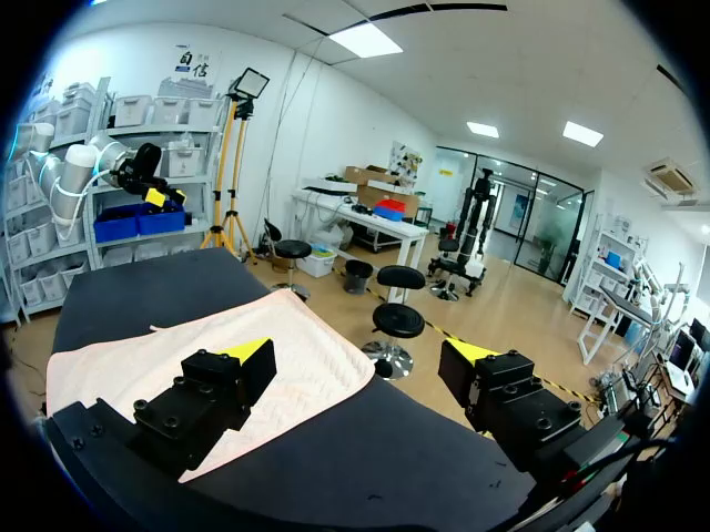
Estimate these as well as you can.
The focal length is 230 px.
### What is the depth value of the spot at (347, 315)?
Roughly 180.5 cm.

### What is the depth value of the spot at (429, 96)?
Roughly 257.3 cm.

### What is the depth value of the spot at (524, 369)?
Roughly 6.2 cm.

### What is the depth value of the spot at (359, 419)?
Roughly 31.4 cm.

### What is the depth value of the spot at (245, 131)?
Roughly 178.5 cm.

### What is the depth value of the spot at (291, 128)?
Roughly 213.6 cm.

